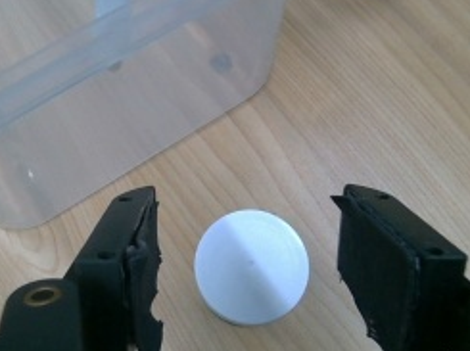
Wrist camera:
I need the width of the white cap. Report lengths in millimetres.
40

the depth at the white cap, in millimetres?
145

